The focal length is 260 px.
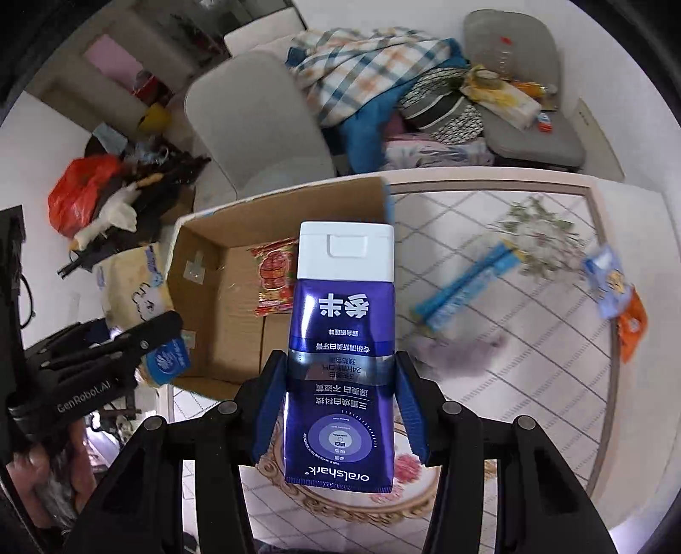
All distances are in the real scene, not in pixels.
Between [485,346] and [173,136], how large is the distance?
10.771 feet

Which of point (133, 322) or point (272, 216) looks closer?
point (133, 322)

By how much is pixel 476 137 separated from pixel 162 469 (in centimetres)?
99.0

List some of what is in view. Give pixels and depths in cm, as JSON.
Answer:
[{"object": "open cardboard box", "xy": [204, 306], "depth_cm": 40.8}, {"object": "table", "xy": [532, 375], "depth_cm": 25.7}, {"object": "purple toothpaste tube", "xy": [342, 341], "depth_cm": 10.8}]

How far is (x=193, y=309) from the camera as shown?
15.22 inches

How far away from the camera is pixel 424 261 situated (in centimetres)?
33.6

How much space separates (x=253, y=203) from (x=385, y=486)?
0.325m

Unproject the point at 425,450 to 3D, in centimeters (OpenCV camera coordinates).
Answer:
(2.5, 4.7, 6.3)

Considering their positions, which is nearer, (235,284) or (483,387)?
(483,387)

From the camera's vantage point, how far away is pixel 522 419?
6.2 cm

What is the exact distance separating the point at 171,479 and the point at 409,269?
0.335m

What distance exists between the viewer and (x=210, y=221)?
35.5 centimetres

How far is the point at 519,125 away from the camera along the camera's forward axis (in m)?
0.572

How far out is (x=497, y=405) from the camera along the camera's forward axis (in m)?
0.265

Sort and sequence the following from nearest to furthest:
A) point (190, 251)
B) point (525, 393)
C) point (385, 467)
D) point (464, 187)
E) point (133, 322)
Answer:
point (385, 467) → point (133, 322) → point (525, 393) → point (464, 187) → point (190, 251)

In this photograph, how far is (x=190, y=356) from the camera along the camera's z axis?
37.5 cm

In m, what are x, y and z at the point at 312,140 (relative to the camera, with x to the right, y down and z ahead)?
(-0.081, -0.455, 0.716)

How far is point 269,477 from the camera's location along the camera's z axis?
335mm
